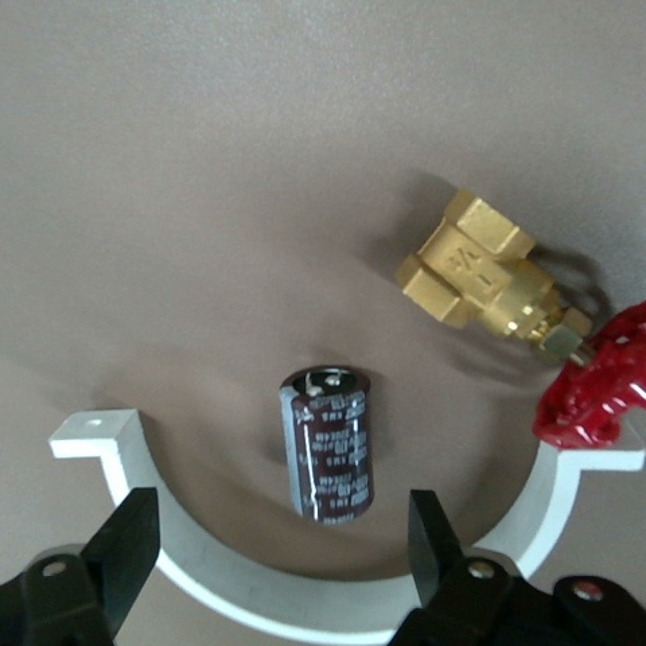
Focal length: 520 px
> Image-space vertical direction of the white curved strip near <315, 611> relative to the dark cylindrical capacitor near <325, 397>: up or down?
Down.
> With fingers that open to 40 millimeters, is the dark cylindrical capacitor near <325, 397> narrow enough for the gripper to close around it?
Yes.
